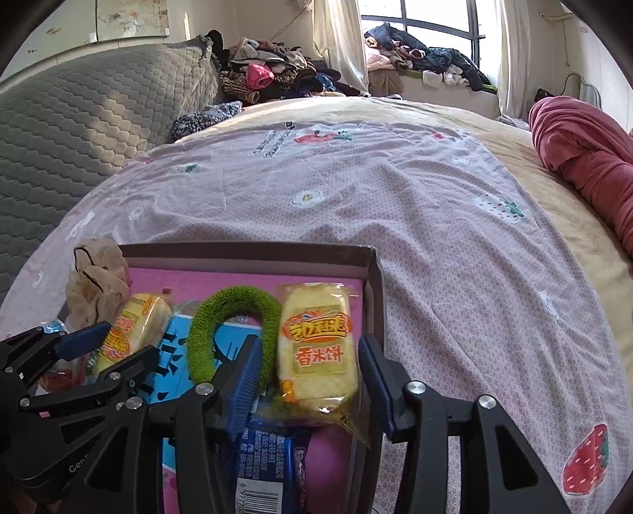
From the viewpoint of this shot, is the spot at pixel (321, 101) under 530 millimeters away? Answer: No
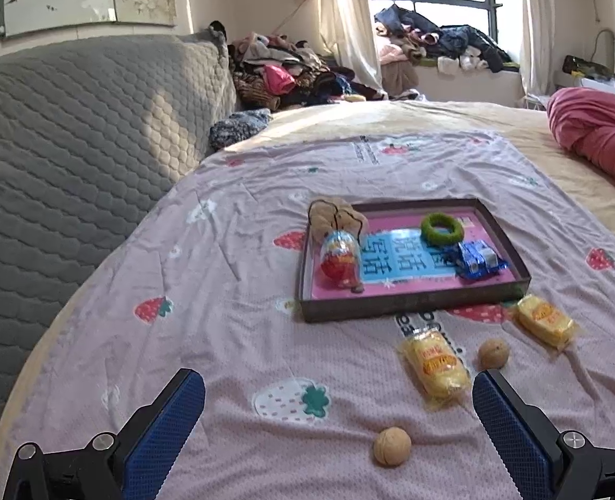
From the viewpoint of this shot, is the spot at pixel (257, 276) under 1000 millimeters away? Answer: Yes
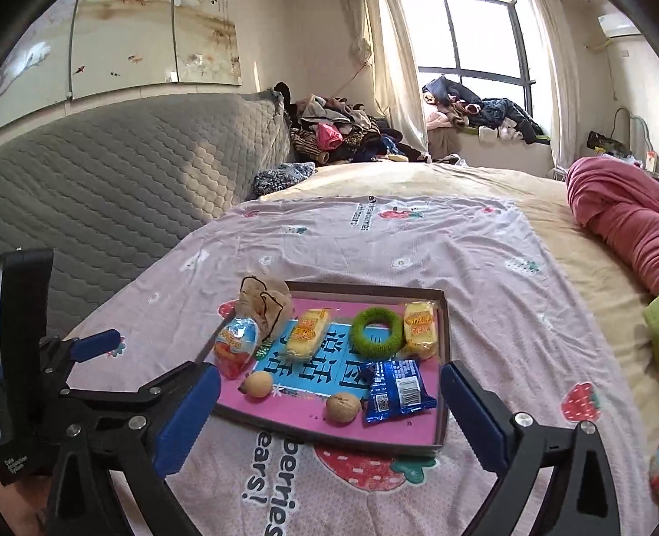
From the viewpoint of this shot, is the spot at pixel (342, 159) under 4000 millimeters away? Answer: Yes
